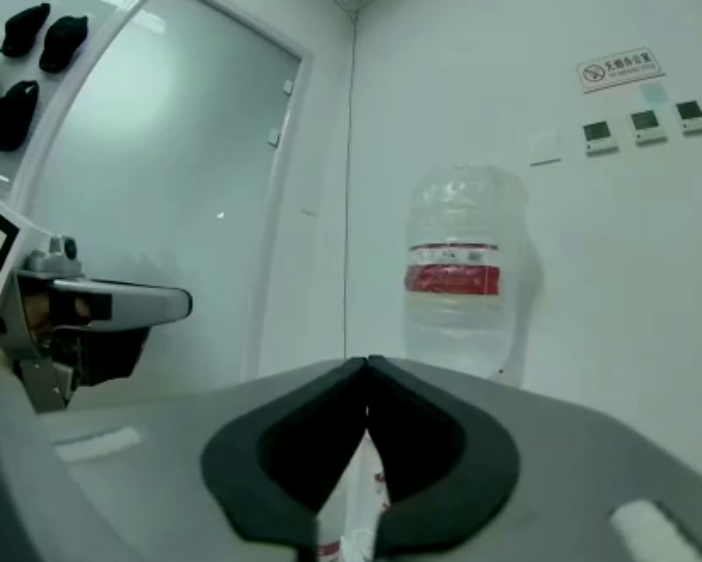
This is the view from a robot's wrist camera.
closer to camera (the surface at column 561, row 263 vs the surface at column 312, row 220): The surface at column 561, row 263
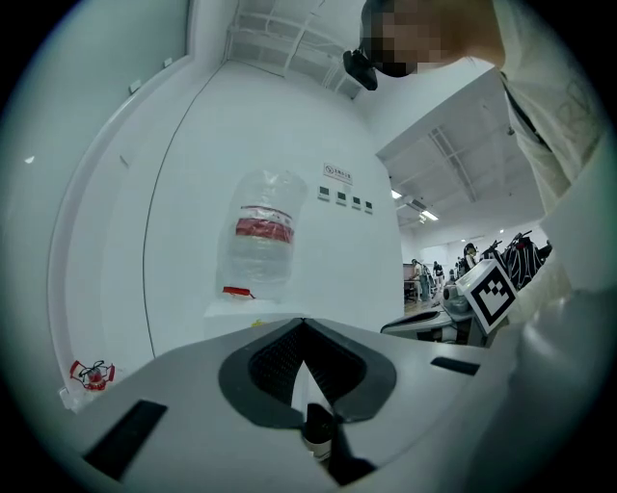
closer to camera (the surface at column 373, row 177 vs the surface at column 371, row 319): The surface at column 371, row 319
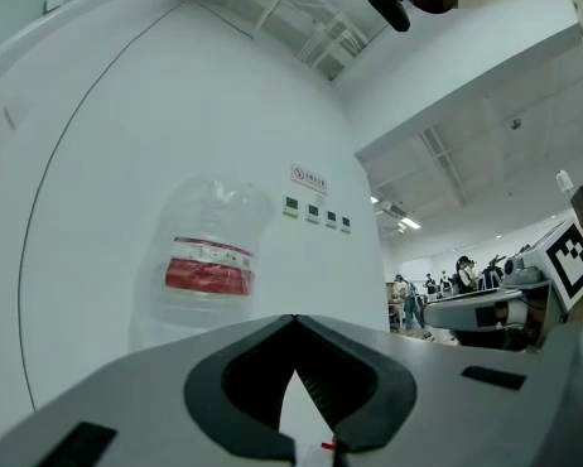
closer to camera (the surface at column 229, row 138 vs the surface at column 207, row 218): The surface at column 207, row 218
